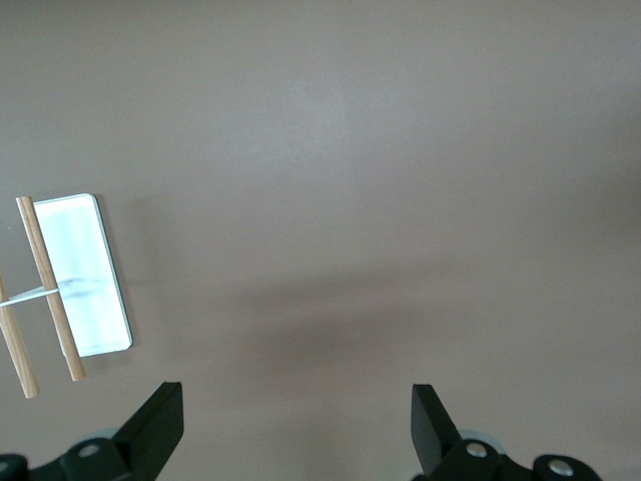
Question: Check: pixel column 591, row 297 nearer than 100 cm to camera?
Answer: Yes

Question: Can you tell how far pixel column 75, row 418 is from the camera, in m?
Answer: 0.614 m

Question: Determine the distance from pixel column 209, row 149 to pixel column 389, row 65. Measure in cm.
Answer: 27.4 cm

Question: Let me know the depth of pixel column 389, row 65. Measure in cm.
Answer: 52.7 cm

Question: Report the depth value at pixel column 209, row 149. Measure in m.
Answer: 0.547 m

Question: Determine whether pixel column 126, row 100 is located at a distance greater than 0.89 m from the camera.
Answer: No

